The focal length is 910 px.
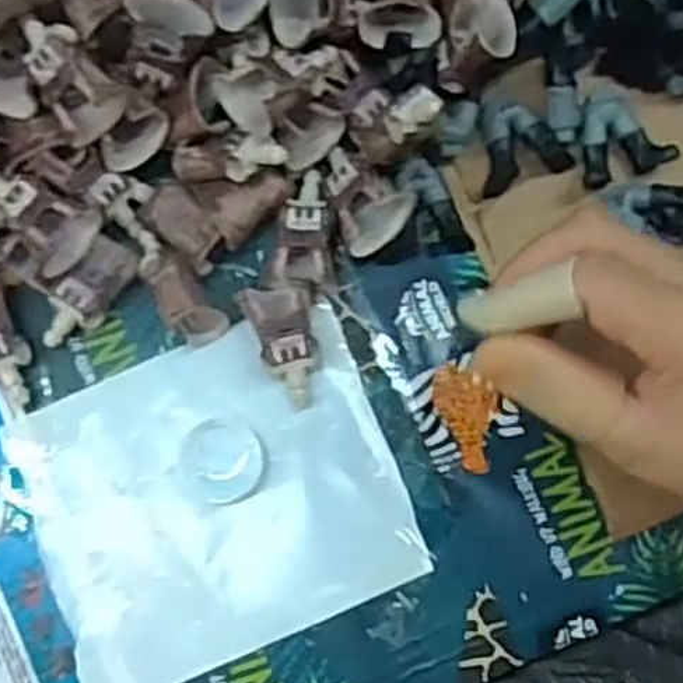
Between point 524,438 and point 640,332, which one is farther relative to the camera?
point 524,438

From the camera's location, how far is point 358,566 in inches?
13.90

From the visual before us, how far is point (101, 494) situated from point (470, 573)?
149mm

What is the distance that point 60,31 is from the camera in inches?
13.35

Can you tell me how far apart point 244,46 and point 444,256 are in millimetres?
112

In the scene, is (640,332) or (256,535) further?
(256,535)

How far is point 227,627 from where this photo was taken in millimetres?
351

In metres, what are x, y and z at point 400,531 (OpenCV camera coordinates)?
(0.024, 0.075, 0.354)

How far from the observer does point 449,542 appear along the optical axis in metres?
0.35

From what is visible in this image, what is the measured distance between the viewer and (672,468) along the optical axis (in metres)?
0.28

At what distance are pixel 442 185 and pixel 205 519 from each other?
163 mm

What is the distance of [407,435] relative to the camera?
0.36m

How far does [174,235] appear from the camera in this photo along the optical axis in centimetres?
36.5

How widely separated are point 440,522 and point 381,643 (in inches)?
2.03

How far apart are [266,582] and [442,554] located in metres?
0.07

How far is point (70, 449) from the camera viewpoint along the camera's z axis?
36.8 centimetres

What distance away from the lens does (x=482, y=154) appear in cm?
37.7

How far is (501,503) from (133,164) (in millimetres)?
197

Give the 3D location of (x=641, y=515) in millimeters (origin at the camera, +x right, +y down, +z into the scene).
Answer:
(117, 68, 346)

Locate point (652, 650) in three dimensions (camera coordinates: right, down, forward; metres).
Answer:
(0.156, 0.154, 0.441)
